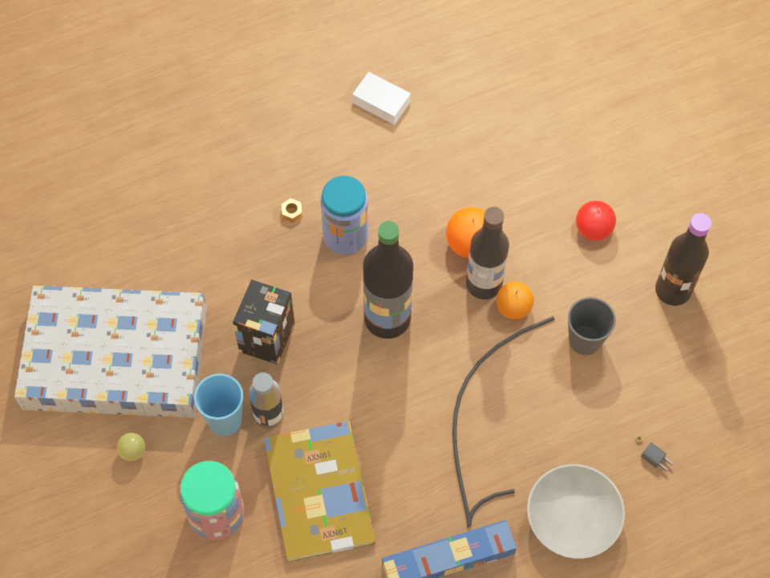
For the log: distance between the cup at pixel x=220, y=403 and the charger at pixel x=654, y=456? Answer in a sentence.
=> It comes to 68cm.
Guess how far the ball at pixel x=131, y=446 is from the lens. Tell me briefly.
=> Looks like 227cm.
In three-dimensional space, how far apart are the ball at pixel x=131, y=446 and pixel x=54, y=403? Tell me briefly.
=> ~14cm
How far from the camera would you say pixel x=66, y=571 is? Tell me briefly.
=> 222cm or so.
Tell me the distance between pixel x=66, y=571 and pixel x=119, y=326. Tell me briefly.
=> About 38cm.
